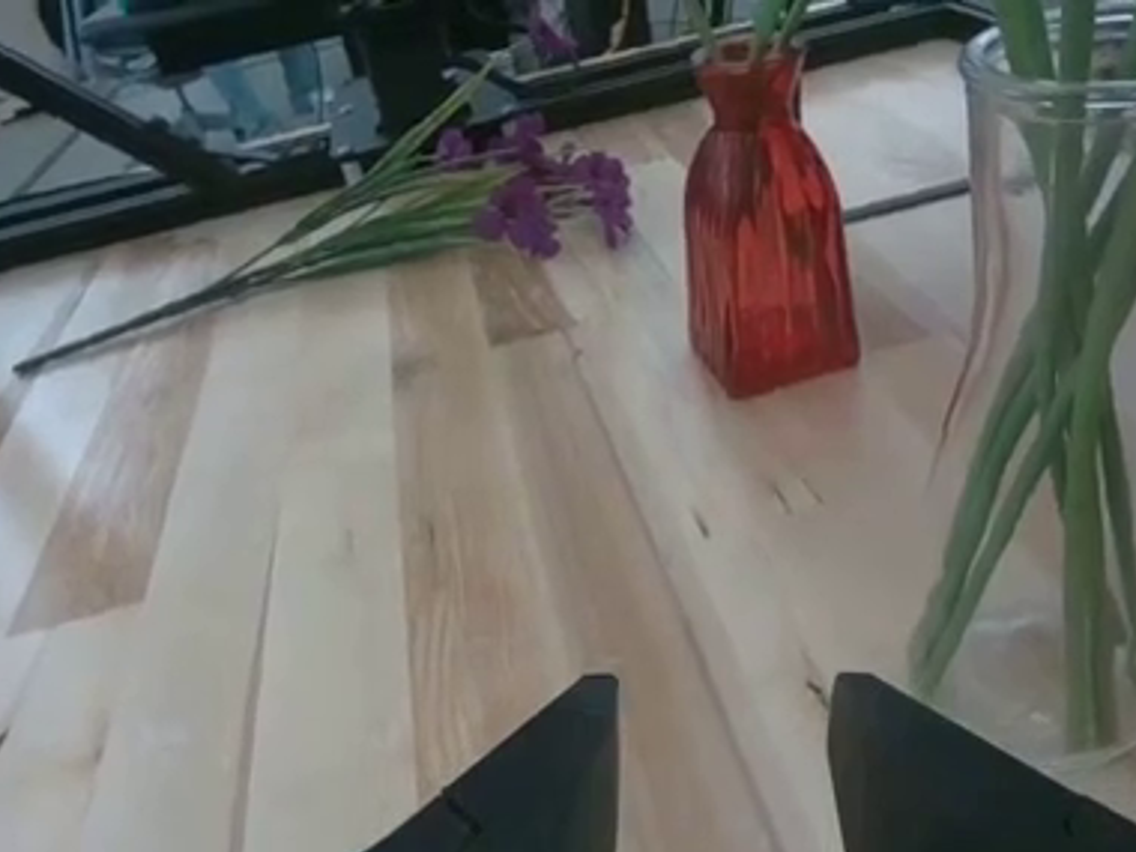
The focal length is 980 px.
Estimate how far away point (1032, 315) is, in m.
0.169
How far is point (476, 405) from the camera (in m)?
0.382
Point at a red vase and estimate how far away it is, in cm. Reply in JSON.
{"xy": [754, 222], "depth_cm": 33.1}
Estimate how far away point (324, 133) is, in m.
0.655
